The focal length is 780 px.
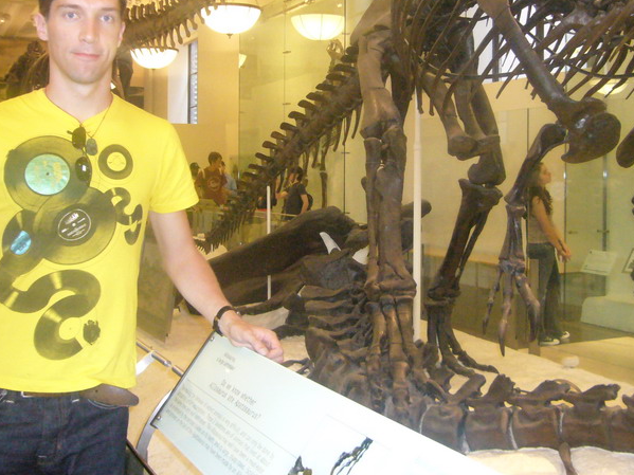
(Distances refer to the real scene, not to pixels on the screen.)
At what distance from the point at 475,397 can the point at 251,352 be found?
51.9 inches

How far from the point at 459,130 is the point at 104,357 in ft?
6.32

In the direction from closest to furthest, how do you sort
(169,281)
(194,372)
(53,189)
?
(53,189) → (194,372) → (169,281)

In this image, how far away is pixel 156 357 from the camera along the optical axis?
2220mm

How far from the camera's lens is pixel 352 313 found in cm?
372

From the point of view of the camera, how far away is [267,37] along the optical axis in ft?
28.0

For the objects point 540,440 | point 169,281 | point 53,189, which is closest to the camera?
point 53,189

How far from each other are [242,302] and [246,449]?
353 centimetres

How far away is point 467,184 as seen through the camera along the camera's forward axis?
3391 millimetres

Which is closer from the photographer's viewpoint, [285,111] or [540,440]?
[540,440]

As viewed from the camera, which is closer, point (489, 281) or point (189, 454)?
point (189, 454)

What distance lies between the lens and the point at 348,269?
424cm

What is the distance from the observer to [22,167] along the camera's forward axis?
5.26 feet

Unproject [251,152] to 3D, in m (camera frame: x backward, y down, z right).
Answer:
(-9.02, -0.98, -0.75)

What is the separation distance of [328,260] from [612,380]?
5.45 ft

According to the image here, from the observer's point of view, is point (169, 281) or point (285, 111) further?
point (285, 111)

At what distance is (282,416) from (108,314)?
0.43 meters

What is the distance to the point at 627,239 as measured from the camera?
470 cm

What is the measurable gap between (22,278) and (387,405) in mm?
1455

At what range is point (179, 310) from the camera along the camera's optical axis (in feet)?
19.7

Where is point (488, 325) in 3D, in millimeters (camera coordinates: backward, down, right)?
(-5117, 575, 1126)

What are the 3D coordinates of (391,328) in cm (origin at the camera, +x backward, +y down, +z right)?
(-295, 34, 28)

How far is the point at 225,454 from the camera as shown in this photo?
172cm
